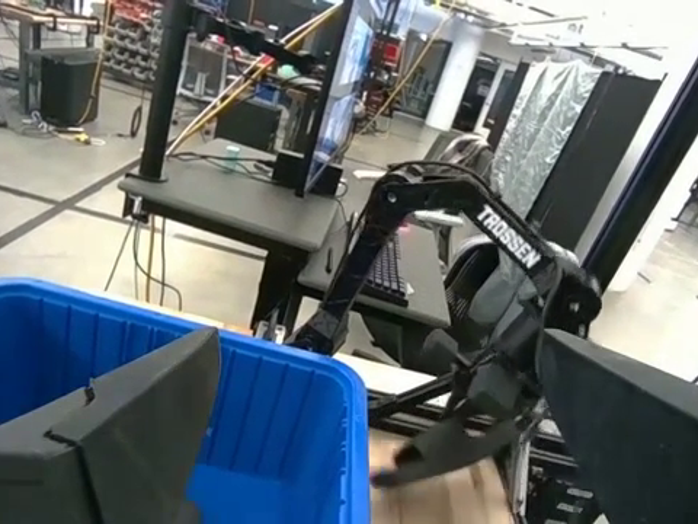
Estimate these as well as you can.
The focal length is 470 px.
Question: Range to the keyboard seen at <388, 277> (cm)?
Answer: 116.0cm

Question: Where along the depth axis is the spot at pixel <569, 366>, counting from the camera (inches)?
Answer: 3.7in

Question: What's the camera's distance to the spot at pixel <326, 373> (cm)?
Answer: 55.9cm

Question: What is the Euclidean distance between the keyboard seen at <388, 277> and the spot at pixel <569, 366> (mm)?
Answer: 1068mm

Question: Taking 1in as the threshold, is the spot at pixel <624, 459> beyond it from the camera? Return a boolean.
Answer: true

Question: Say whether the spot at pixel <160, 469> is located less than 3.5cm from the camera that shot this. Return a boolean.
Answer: false

